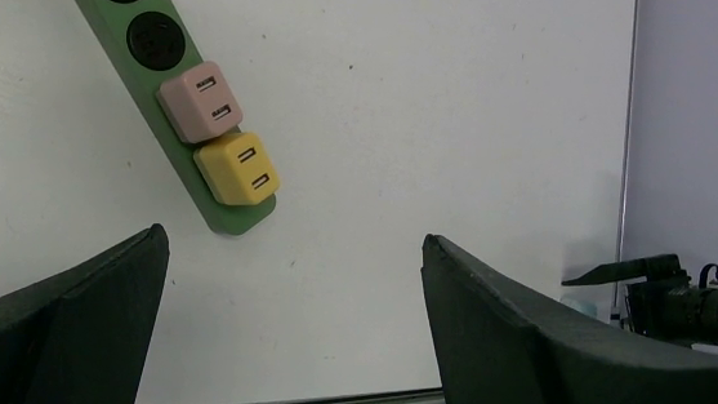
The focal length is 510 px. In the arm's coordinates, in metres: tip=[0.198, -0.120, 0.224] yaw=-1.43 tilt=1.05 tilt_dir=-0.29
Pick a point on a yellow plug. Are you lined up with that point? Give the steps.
Yellow plug: pixel (233, 163)
Spot straight below the gripper: (106, 215)
Gap right in the image ≈ 0.050 m
Gap up in the image ≈ 0.032 m
Image right, in the arm's axes = (cos(yaw), sin(yaw)) = (cos(-1.43), sin(-1.43)) = (0.140, -0.990)
Image up, in the arm's axes = (-sin(yaw), cos(yaw)) = (0.990, 0.140)
Move = gap right × image right + gap up × image up = 0.050 × (0.140, -0.990) + 0.032 × (0.990, 0.140) = (0.039, -0.045) m
Goal = tip + move = (0.198, -0.120) + (0.039, -0.045) = (0.237, -0.165) m
Length of the move = √(0.039² + (-0.045)²) = 0.060 m
Lined up (within 0.02 m)? 0.060 ≥ 0.02, so no
